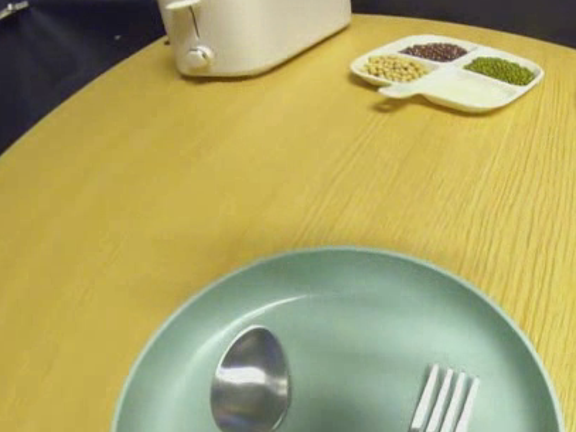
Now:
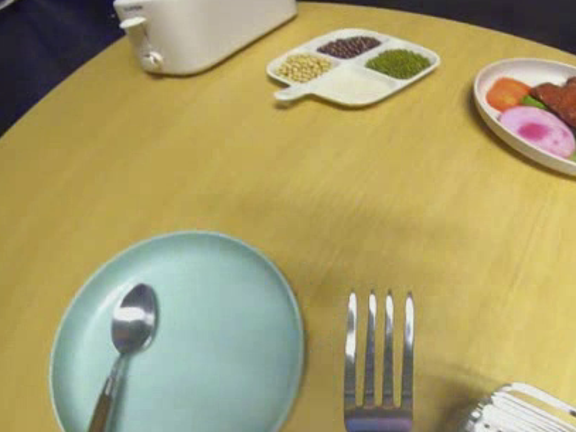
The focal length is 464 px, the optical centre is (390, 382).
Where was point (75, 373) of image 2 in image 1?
out of view
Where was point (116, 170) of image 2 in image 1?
[169, 181]
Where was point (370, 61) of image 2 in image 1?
[469, 65]
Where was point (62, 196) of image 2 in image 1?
[92, 216]
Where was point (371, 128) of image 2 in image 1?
[502, 136]
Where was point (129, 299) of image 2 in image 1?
[239, 353]
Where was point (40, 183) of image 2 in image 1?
[56, 203]
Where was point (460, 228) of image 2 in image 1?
out of view
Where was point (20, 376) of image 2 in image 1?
out of view
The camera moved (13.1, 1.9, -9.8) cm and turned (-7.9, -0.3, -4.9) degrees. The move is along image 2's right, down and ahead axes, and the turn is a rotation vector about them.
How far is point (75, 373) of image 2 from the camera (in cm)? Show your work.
In image 1: out of view, so can't triangulate
Estimated depth ≈ 30.4 cm
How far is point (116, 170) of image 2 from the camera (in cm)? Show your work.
In image 1: (169, 181)
Lens distortion: too large to triangulate
Estimated depth ≈ 37.3 cm
